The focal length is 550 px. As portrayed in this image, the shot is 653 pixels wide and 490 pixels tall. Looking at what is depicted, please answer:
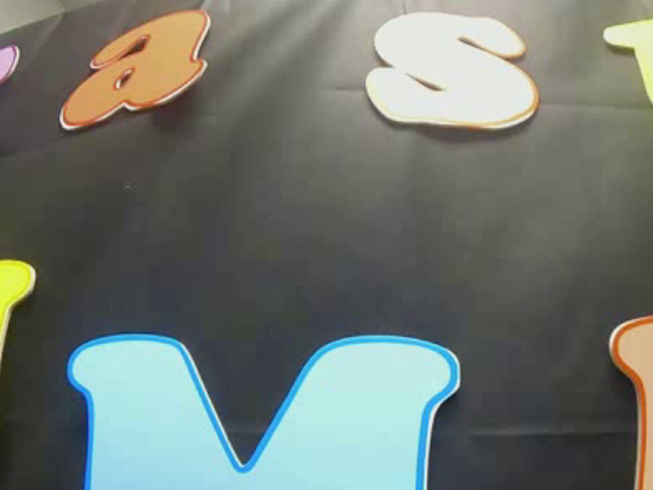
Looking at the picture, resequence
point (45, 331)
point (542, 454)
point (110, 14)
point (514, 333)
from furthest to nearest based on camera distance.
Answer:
point (110, 14)
point (45, 331)
point (514, 333)
point (542, 454)

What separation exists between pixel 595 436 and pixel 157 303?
0.41 m

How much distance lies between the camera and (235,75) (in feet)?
2.01

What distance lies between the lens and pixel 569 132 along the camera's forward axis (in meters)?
0.52

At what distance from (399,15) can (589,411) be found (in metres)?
0.58

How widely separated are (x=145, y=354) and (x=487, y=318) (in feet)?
0.98

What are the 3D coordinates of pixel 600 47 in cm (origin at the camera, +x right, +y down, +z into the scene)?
(33.5, -31.7, 58.7)

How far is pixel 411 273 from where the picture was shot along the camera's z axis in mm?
450

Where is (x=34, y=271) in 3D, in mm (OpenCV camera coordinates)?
(-316, 13, 514)

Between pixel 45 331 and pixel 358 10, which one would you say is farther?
pixel 358 10

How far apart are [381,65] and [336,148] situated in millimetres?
152

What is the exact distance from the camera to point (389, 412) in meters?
0.39

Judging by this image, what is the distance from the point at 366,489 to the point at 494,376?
145mm

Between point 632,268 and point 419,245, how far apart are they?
0.652 ft

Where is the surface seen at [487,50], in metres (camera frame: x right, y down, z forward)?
(0.183, -0.282, 0.595)

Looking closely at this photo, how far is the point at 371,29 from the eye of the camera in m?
0.63

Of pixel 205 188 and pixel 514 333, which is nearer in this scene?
pixel 514 333

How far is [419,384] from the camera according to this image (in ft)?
1.30

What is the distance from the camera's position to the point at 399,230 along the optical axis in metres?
0.47

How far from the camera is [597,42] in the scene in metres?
0.59

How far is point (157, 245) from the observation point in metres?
0.50

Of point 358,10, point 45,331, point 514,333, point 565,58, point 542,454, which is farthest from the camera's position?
point 358,10

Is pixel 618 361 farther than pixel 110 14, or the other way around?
pixel 110 14
